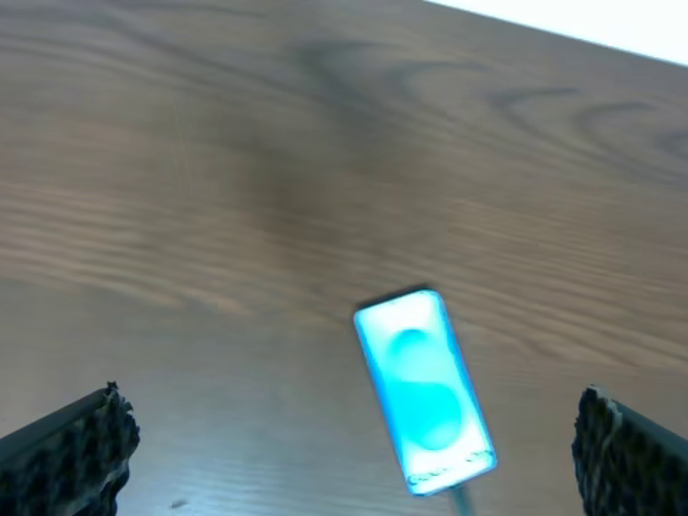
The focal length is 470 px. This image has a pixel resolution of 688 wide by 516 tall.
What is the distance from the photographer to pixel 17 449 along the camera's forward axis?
6.9 centimetres

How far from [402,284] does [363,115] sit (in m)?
0.167

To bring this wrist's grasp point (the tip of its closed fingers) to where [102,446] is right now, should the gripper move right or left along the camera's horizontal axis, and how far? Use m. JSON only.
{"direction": "left", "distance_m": 0.046}

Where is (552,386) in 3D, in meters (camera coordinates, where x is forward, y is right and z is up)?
(0.414, 0.189, -0.116)

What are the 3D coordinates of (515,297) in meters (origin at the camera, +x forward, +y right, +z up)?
(0.428, 0.160, -0.037)

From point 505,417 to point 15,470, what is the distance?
400 millimetres

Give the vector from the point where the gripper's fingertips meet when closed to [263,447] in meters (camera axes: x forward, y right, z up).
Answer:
(0.273, -0.066, -0.116)

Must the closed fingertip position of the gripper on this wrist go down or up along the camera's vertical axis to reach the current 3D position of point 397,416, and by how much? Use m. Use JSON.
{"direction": "down", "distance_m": 0.096}

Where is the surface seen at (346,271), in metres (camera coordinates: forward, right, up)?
(0.410, 0.002, -0.012)

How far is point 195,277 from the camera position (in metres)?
0.390

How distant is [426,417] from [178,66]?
381 mm

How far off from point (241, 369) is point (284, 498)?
10.5cm

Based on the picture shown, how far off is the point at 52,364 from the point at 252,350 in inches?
5.91

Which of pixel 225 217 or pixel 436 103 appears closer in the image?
pixel 225 217

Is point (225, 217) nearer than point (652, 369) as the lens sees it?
Yes

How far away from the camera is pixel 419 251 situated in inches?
16.71

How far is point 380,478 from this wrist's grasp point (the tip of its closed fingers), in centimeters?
31.7

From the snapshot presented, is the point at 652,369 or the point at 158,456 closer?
the point at 158,456

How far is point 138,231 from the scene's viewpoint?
392 mm

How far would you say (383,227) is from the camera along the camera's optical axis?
42.5 centimetres

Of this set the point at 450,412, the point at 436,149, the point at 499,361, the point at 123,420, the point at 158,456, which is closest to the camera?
the point at 123,420

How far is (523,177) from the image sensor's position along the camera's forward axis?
18.05 inches

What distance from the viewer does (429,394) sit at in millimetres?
385

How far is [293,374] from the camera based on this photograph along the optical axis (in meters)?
0.384

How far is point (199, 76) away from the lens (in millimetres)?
431

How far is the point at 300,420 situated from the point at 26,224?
27.1cm

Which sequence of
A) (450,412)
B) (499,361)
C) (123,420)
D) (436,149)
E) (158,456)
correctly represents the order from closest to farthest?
(123,420), (158,456), (450,412), (499,361), (436,149)
